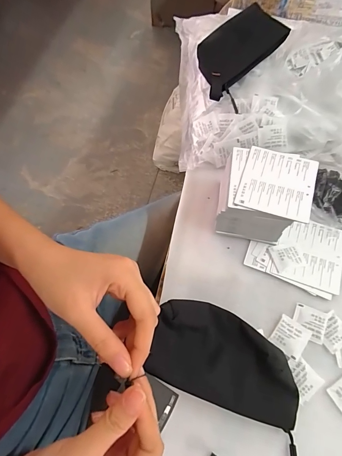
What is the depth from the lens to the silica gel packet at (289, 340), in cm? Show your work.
Edge pixels: (274, 328), (305, 347)
Real size parallel to the image plane ≈ 4.5 cm
Apparent size = √((305 - 274)² + (347 - 328)²) = 36 px
Focal length ≈ 290 px
Depth = focal length × real size / apparent size = 290 × 4.5 / 36 = 36.2 cm
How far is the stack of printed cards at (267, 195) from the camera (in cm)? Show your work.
Edge pixels: (220, 186), (311, 205)
Real size parallel to the image plane ≈ 13.2 cm
Apparent size = √((311 - 220)² + (205 - 186)²) = 93 px
Depth = focal length × real size / apparent size = 290 × 13.2 / 93 = 41.2 cm
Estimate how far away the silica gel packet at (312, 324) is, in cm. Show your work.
Edge pixels: (292, 317), (325, 329)
Real size parallel to the image plane ≈ 4.4 cm
Apparent size = √((325 - 292)² + (329 - 317)²) = 35 px
Depth = focal length × real size / apparent size = 290 × 4.4 / 35 = 36.5 cm
